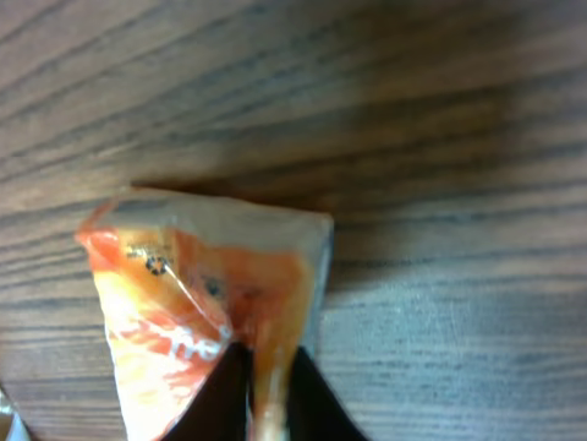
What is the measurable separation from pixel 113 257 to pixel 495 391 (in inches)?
4.08

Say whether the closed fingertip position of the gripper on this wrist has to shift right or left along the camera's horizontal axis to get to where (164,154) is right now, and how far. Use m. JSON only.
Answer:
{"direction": "left", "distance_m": 0.025}

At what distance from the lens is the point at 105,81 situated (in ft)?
0.289

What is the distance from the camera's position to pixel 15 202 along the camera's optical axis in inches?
4.27

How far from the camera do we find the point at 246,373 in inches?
3.15

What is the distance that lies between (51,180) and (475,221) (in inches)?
4.15

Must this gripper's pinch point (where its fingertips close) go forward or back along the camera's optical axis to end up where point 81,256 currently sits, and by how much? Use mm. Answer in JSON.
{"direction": "forward", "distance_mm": 18}

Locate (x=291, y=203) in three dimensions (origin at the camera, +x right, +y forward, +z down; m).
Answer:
(-0.001, 0.093, -0.004)

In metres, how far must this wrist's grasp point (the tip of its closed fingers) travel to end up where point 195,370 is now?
0.022

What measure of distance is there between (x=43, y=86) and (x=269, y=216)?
6.3 centimetres

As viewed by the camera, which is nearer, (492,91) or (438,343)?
(492,91)

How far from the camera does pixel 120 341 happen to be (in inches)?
4.19

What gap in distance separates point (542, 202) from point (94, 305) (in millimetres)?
122

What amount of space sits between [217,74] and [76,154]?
44mm

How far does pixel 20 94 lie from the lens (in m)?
0.093

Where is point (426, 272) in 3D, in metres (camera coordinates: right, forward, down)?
(0.031, 0.094, 0.012)

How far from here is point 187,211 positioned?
0.307 feet

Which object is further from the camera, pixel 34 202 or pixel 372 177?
pixel 34 202

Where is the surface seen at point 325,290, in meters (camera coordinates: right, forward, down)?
(0.008, 0.102, 0.018)

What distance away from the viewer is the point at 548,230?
0.279 ft

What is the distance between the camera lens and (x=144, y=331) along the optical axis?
10.1cm

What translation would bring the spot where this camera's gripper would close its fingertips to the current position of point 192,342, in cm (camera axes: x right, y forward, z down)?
(-2.0, 0.3, -0.4)

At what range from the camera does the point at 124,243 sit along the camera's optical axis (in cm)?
9.2

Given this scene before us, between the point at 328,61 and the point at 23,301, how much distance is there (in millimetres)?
122

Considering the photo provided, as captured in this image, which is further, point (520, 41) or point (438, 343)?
point (438, 343)
